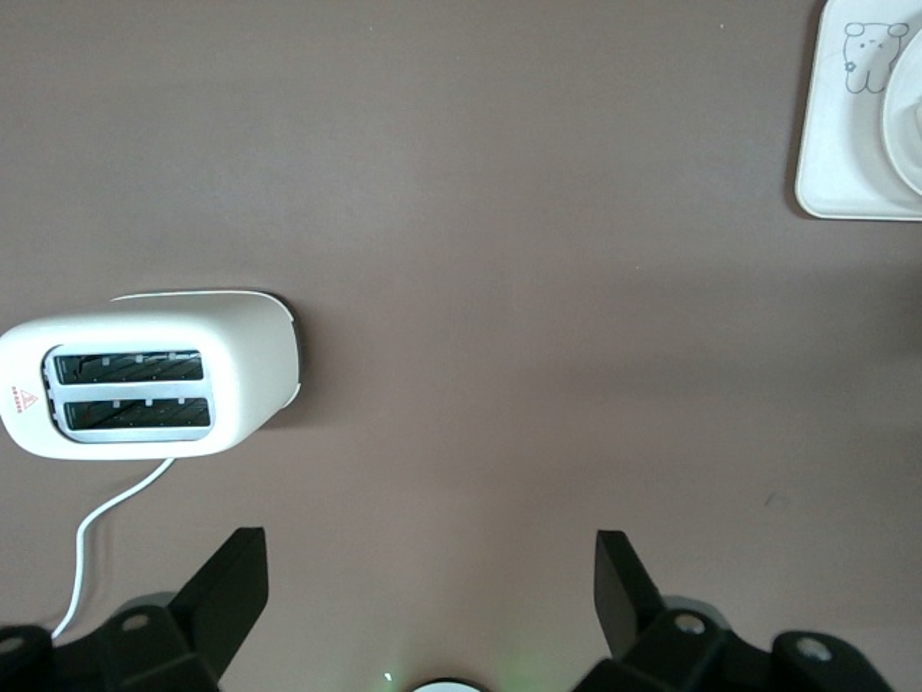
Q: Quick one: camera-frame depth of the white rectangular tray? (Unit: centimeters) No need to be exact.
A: 56 cm
